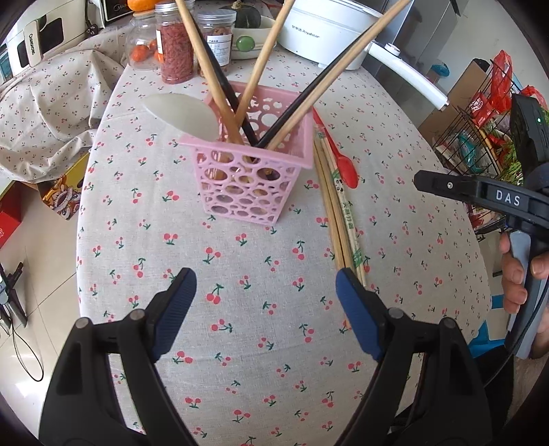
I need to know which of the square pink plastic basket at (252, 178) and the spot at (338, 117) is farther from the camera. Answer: the spot at (338, 117)
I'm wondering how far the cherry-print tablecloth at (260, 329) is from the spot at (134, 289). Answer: roughly 4.6 inches
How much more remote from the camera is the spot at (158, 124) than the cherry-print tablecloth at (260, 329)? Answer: roughly 2.8 inches
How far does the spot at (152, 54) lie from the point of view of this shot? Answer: roughly 10.9 inches
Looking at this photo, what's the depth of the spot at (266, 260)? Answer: roughly 7.4 inches
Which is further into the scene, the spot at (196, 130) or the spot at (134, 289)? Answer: the spot at (134, 289)
